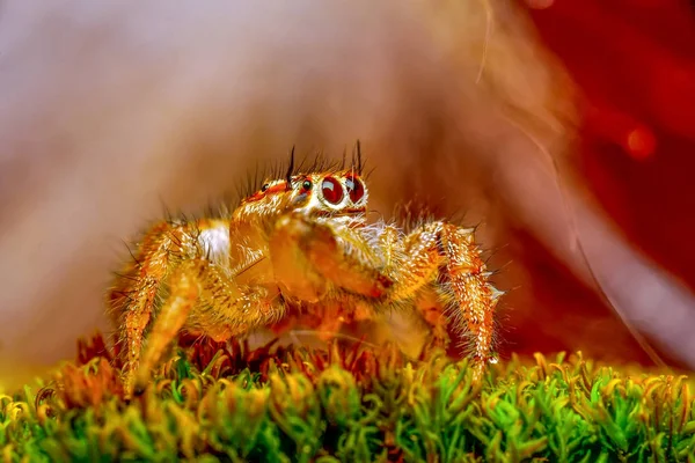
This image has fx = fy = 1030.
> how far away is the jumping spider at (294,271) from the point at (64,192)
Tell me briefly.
The distance is about 1.3 centimetres.
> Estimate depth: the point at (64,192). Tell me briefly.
That's 4.2 centimetres.
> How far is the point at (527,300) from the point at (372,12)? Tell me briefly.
About 1.5 centimetres.
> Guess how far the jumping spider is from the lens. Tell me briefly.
Approximately 3.4 centimetres.
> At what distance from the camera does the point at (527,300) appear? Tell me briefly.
About 4.7 centimetres from the camera.
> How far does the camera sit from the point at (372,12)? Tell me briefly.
The point at (372,12) sits about 4.5 centimetres away.
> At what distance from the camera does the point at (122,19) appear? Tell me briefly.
About 4.2 centimetres.
